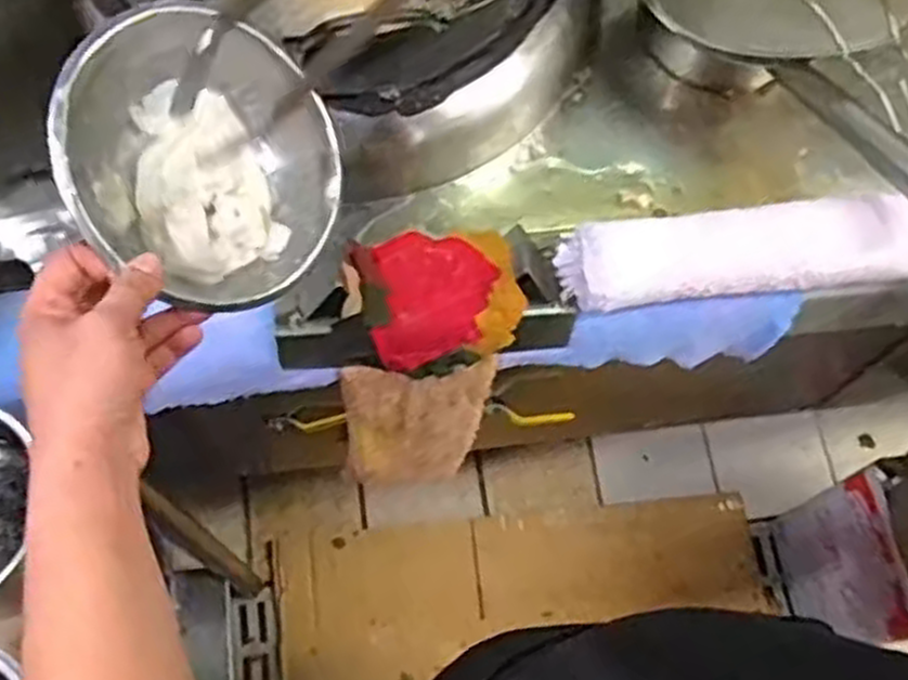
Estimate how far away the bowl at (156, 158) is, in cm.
51.1
